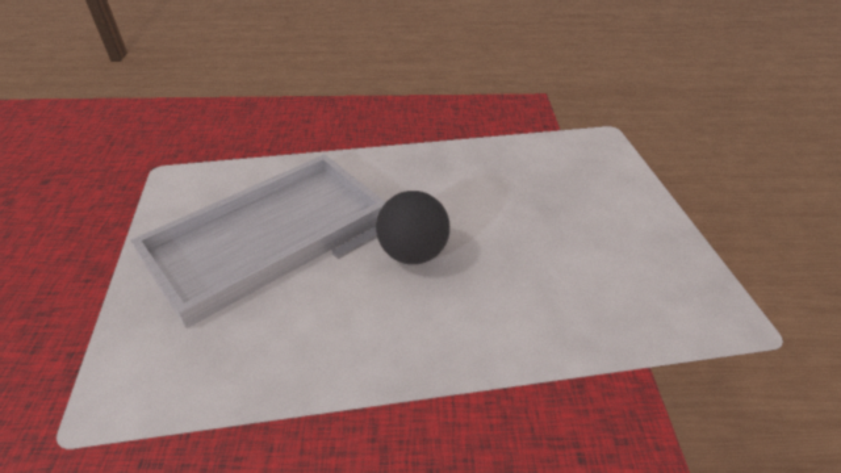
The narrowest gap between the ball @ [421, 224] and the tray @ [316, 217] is 2.0 cm.
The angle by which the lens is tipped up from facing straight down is 47°.
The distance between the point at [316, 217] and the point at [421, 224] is 11.3 cm.
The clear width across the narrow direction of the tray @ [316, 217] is 8.3 cm.
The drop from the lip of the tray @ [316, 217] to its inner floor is 1.1 cm.
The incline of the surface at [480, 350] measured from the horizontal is 0°.
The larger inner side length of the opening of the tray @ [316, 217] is 16.7 cm.
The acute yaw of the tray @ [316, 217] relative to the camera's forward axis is 50°.
